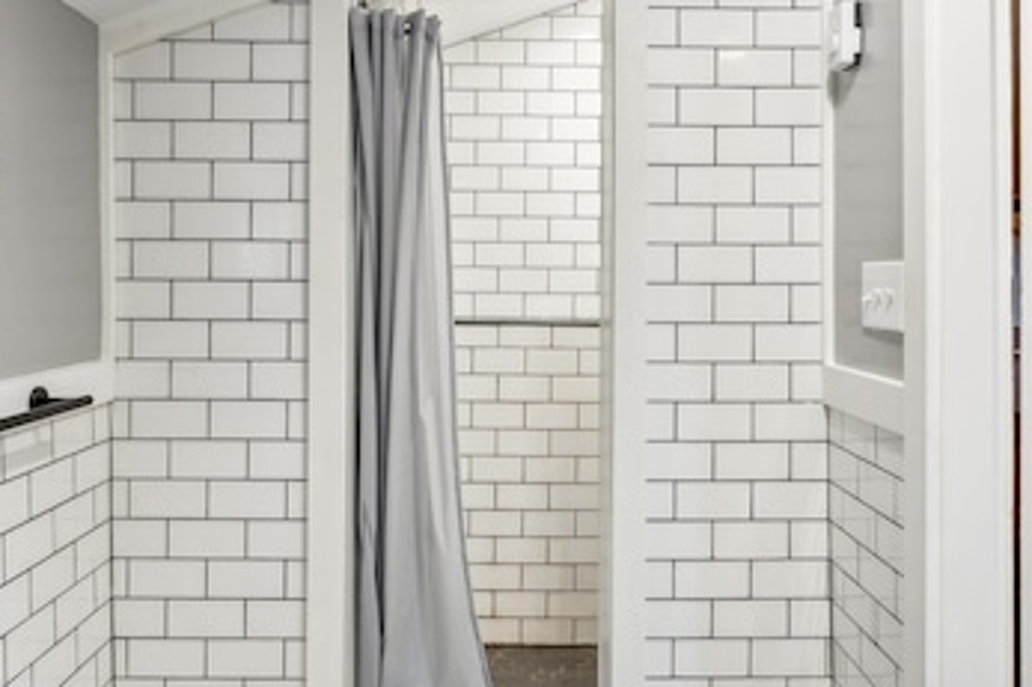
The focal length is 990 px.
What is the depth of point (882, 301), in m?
1.684
